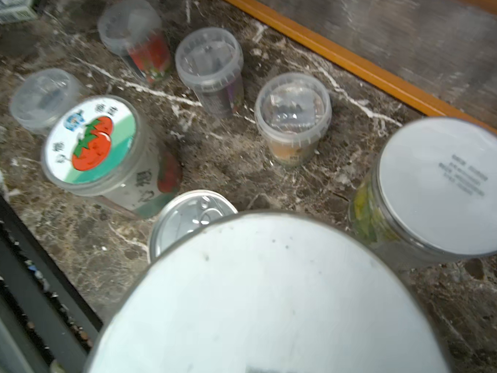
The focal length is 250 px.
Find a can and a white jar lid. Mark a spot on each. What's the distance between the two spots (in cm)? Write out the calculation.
Can: pixel (197, 207), depth ≈ 20.1 cm
White jar lid: pixel (453, 178), depth ≈ 14.8 cm
Offset in the image plane ≈ 17.0 cm
Depth offset = 20.1 - 14.8 = 5.3 cm
Straight-line distance = sqrt(offset in the image plane^2 + depth offset^2) = sqrt(17.0^2 + 5.3^2) = 17.8 cm
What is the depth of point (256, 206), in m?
0.259
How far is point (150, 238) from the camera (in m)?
0.198
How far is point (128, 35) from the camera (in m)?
0.282
